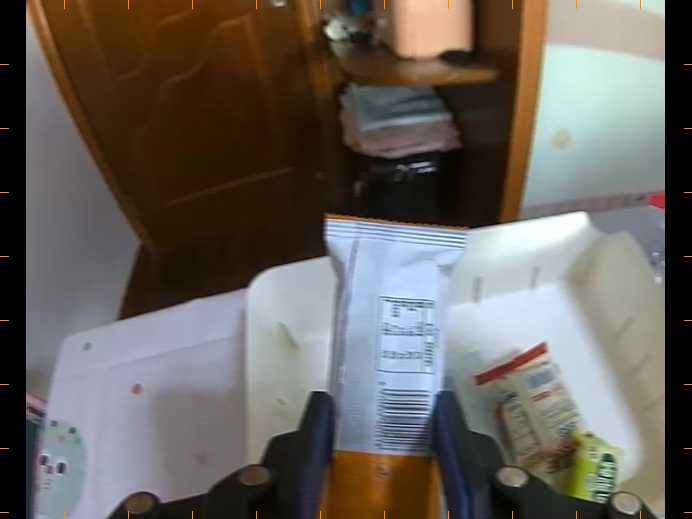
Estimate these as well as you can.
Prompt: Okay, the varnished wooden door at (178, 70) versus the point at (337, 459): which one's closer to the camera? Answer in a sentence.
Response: The varnished wooden door at (178, 70) and the point at (337, 459) differ in depth, and the closer of them is the point at (337, 459).

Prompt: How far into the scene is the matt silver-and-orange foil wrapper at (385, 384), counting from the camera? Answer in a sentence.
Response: The camera is separated from the matt silver-and-orange foil wrapper at (385, 384) by 109 millimetres.

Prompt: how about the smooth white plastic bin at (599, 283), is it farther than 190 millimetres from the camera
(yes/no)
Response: Yes.

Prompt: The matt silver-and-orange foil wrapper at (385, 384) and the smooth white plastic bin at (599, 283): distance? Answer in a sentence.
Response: distance from the matt silver-and-orange foil wrapper at (385, 384) to the smooth white plastic bin at (599, 283) is roughly 302 millimetres

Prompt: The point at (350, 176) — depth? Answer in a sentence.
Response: From the lens, the point at (350, 176) is about 1471 millimetres away.

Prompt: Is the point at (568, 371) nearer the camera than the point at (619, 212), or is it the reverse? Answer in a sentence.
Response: For the point at (568, 371) versus the point at (619, 212), closer to the camera is the point at (568, 371).

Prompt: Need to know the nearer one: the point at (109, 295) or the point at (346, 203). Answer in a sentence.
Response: Looking at the point at (109, 295) and the point at (346, 203), the camera sits closer to the point at (109, 295).

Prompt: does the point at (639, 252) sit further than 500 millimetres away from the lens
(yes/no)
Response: No.

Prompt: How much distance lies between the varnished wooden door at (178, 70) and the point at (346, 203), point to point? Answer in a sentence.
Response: A straight line from the varnished wooden door at (178, 70) to the point at (346, 203) would be 833 millimetres long.

